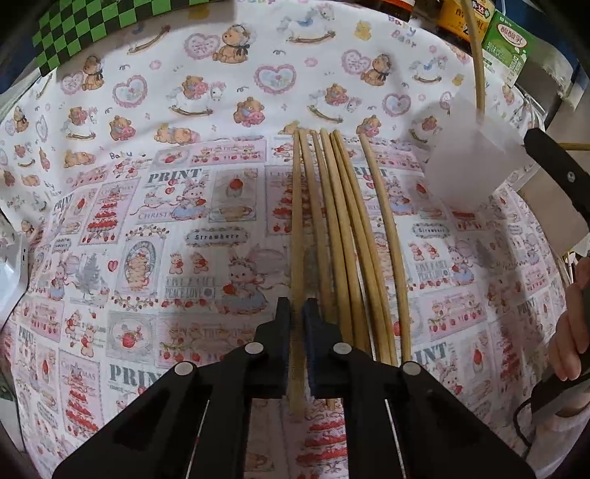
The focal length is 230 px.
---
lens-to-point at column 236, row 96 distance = 7 inches
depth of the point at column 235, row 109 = 7 inches
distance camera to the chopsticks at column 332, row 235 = 6 inches
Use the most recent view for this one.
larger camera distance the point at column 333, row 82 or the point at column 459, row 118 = the point at column 333, row 82
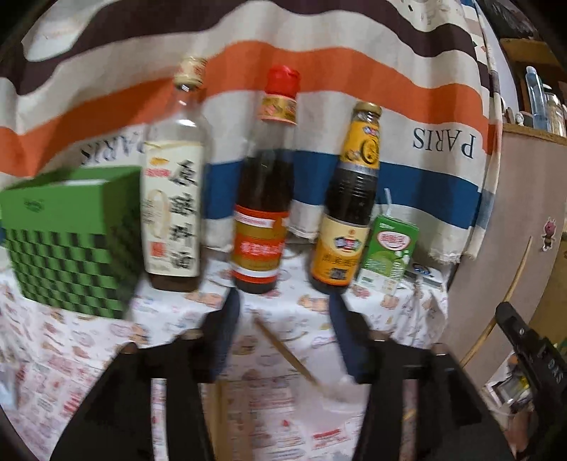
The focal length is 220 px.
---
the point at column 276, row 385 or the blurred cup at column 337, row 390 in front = the blurred cup at column 337, row 390
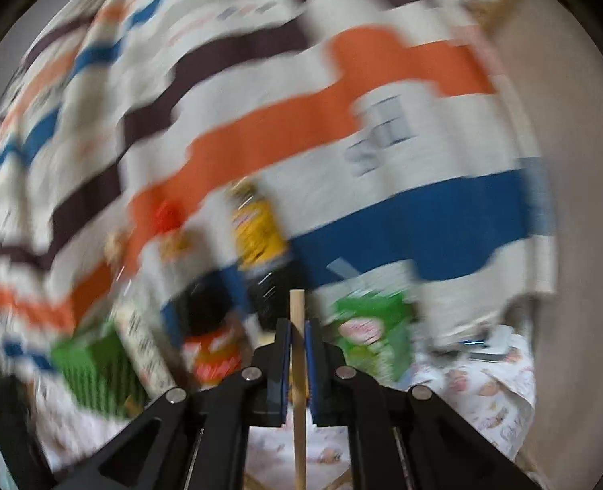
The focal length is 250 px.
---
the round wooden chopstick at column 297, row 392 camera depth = 4 inches
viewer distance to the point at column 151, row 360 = 10 inches
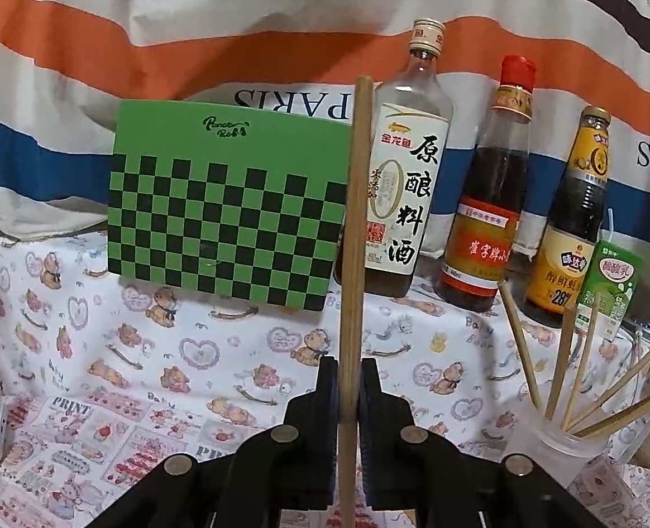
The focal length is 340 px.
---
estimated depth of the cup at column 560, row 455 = 7 inches
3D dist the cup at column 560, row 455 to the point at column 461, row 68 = 14 inches
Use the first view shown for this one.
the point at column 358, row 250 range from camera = 6 inches
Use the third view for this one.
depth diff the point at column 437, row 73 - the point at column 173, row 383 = -4 inches
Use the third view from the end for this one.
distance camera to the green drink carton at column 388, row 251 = 11 inches
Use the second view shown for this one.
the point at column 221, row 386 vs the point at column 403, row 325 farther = the point at column 403, row 325
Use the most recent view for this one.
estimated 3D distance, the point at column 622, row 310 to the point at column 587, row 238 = 4 inches
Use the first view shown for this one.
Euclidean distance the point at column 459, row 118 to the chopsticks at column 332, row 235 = 6 inches
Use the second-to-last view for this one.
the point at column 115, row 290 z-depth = 10 inches
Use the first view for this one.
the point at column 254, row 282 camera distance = 5 inches
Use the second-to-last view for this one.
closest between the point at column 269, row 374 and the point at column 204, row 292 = the point at column 269, row 374
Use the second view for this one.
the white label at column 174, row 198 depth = 7 inches
